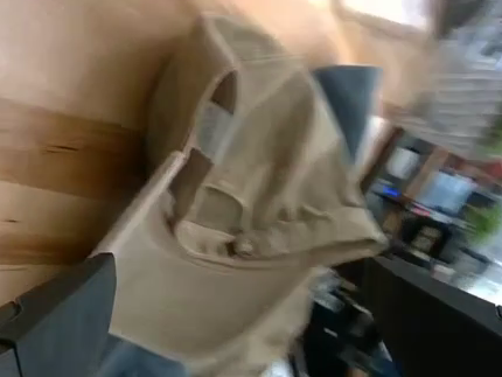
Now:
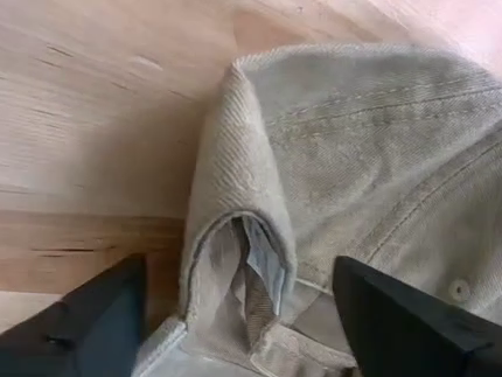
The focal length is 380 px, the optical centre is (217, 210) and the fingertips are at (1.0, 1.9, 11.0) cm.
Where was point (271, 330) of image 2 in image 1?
[182, 222]
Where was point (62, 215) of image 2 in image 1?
[63, 115]
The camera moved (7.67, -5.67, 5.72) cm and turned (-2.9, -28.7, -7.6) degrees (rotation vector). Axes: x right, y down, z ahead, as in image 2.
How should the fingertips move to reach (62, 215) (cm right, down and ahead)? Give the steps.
In image 1: (63, 115)
Lens distortion: small
Corrected for the turn = (63, 115) rotated by (2.9, 28.7, 7.6) degrees = (274, 94)
Shift in x = 274 - 62 = 212 px
Pixels from centre = 274 - 217 = 57 px
Depth = (focal length * move right - pixels from centre * move ahead) / shift = (380 * 7.67 - 57 * 5.72) / 212 = (2914.6 - 326.04) / 212 = 2588.56 / 212 = 12.2 cm
Right of the camera = (x - centre x) * depth / focal length = (62 - 217) * 12.2 / 380 = -5.0 cm
Down from the camera = (y - centre y) * depth / focal length = (215 - 210) * 12.2 / 380 = 0.2 cm
From the fingertips = (right, down, depth) - fingertips = (-5.0, 0.2, 12.2) - (1.0, 1.9, 11.0) = (-6.0, -1.7, 1.2) cm
Between the fingers? no
